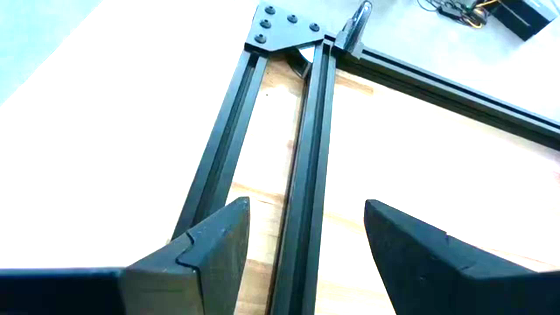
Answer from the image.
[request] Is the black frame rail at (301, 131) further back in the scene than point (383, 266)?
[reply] yes
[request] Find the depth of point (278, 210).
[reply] The camera is 0.166 metres from point (278, 210).
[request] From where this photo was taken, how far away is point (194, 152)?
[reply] Depth: 0.167 metres.
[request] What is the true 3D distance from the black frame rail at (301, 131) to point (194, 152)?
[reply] Just about 0.067 metres.
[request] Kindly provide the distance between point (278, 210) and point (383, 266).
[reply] Straight line: 0.083 metres.
